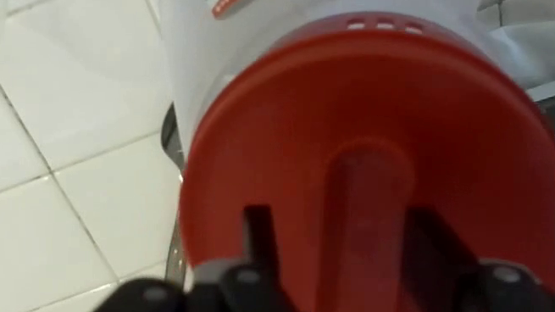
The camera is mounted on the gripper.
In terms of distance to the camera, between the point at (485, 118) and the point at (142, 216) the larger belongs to the point at (142, 216).
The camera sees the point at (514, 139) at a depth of 6.6 inches.
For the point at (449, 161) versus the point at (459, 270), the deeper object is the point at (449, 161).
